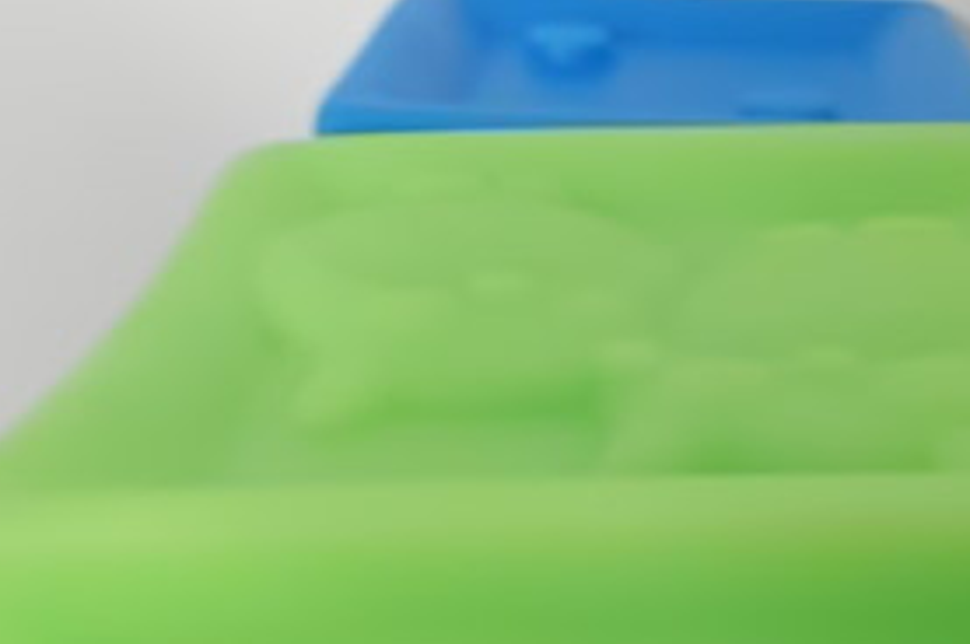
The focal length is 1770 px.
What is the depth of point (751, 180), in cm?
10.6
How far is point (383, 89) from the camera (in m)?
0.136
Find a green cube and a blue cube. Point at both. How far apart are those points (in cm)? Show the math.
Green cube: at (590, 575), depth ≈ 7.3 cm
Blue cube: at (474, 50), depth ≈ 15.6 cm
Gap in the image plane ≈ 3.2 cm
Depth gap = 15.6 − 7.3 = 8.3 cm
Total distance = √(gap in the image plane² + depth gap²) = √(3.2² + 8.3²) = 8.9 cm
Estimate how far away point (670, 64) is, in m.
0.156
